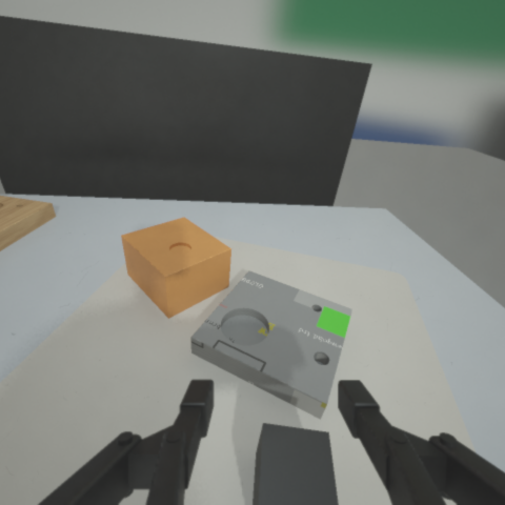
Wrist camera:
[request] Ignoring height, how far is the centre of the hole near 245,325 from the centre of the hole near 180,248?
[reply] 8.8 cm
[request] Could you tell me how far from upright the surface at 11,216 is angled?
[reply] 90°
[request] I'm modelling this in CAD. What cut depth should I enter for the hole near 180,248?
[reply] 0.3 cm
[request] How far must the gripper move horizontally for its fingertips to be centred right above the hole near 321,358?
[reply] 7.6 cm
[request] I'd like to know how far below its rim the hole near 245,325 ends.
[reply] 0.9 cm
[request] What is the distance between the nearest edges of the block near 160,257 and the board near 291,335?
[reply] 1.5 cm
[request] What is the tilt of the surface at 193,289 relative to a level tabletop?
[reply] 90°
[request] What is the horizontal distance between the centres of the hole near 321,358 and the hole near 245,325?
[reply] 6.3 cm
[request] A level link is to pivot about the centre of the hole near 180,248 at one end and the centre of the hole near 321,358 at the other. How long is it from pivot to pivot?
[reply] 14.8 cm
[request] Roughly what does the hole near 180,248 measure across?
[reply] 2.0 cm
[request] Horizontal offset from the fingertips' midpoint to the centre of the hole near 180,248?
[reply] 16.5 cm
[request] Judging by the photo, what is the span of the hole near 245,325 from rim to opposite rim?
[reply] 3.9 cm
